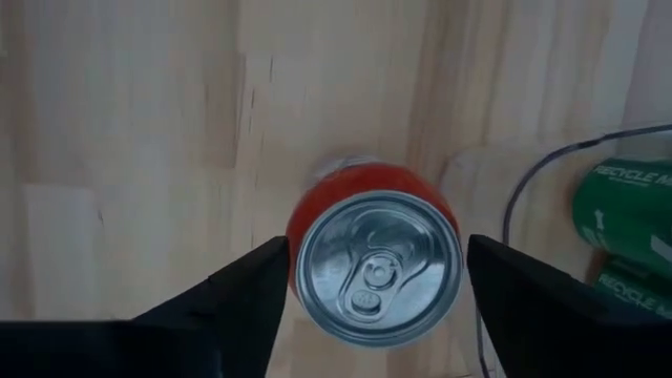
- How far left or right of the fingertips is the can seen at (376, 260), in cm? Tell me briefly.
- 0.1 cm to the right.
